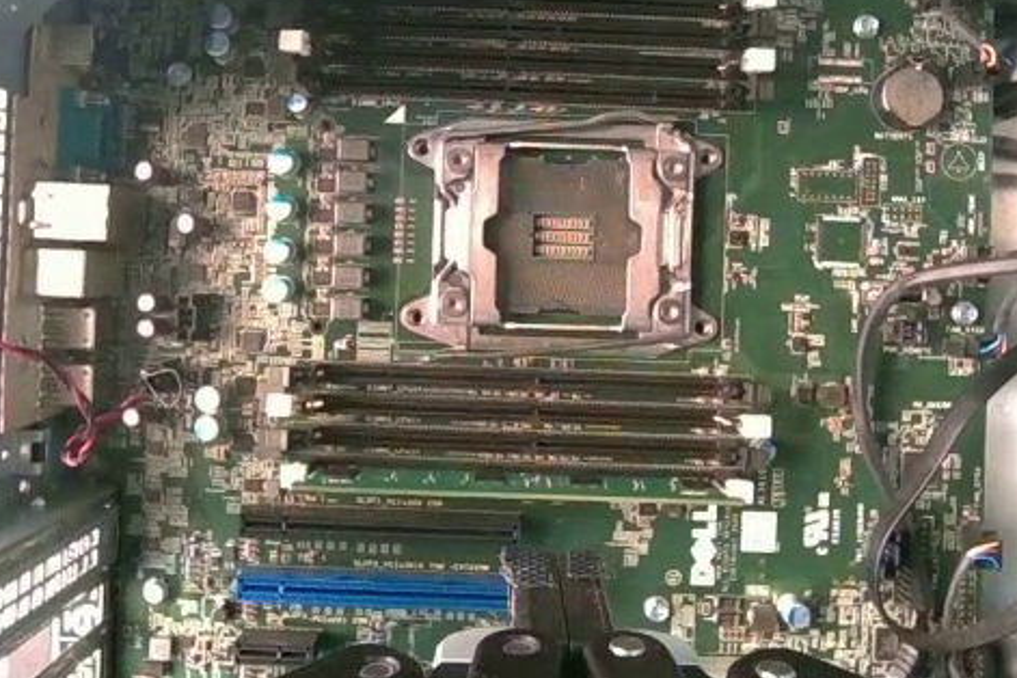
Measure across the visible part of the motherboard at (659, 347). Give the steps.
Actual span ≈ 28.3 cm
Edges: (111, 347), (983, 347)
Span in the image = 983 − 111 = 872 px
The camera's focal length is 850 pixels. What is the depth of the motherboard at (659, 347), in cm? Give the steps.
Distance from the camera = focal length × actual span / span in the image = 850 × 28.3 / 872 = 27.6 cm
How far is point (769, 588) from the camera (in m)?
0.279
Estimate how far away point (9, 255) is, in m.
0.246
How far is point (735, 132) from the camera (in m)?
0.283
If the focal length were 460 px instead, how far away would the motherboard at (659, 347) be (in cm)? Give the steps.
Distance from the camera = focal length × actual span / span in the image = 460 × 28.3 / 872 = 14.9 cm
